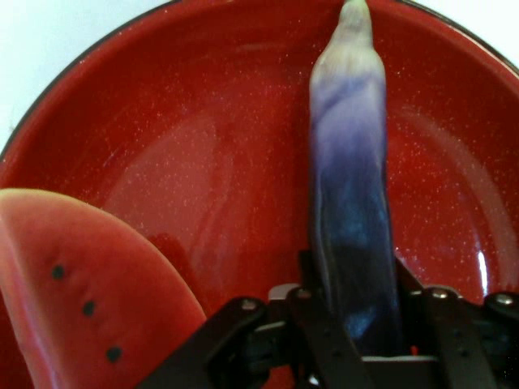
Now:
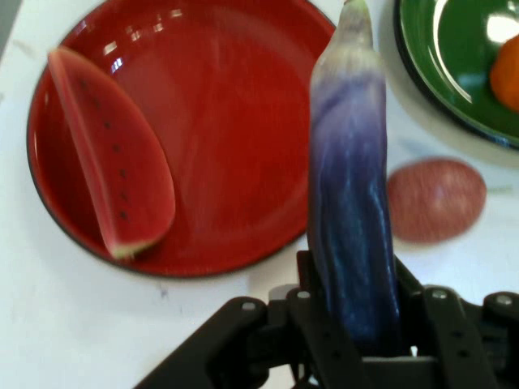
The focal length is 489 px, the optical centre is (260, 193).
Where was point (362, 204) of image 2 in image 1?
moved
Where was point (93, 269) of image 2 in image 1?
out of view
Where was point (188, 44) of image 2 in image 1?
[247, 102]
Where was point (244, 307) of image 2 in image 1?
on the gripper
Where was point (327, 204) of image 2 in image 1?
moved
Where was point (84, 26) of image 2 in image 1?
[58, 85]
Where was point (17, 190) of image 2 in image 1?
out of view
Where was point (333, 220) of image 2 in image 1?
moved
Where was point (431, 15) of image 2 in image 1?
out of view
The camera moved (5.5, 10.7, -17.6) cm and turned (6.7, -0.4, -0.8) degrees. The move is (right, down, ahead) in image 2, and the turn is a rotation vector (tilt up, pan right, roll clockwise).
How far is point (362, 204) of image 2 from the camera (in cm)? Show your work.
Match in image 1: it moved, so can't triangulate
Estimated depth ≈ 14.6 cm
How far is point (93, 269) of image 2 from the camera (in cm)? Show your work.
Match in image 1: out of view, so can't triangulate
Estimated depth ≈ 36.3 cm
